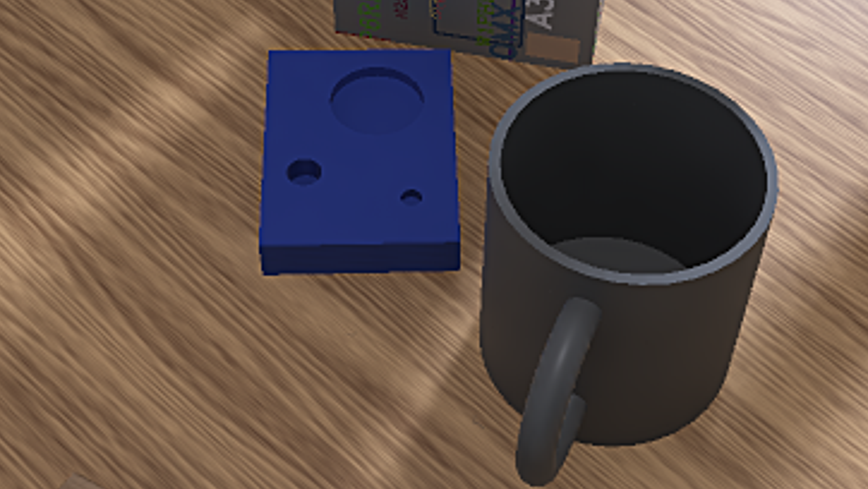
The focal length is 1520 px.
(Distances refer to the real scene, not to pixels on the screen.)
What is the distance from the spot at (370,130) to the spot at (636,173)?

around 9.1 centimetres

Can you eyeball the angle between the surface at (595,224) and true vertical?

around 1°

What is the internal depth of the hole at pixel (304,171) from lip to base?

around 0.8 centimetres

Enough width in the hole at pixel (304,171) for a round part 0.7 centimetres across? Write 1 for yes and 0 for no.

1

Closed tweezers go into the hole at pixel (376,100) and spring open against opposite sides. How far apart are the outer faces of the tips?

around 3.0 centimetres

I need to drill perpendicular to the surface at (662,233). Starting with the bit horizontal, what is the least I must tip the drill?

around 0°

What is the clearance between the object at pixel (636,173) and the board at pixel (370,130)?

around 1.2 centimetres

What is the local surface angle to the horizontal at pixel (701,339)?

around 90°

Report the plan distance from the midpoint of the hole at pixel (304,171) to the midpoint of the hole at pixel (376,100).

around 3.7 centimetres

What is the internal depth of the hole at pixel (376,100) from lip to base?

around 0.4 centimetres

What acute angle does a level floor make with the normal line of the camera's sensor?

around 52°

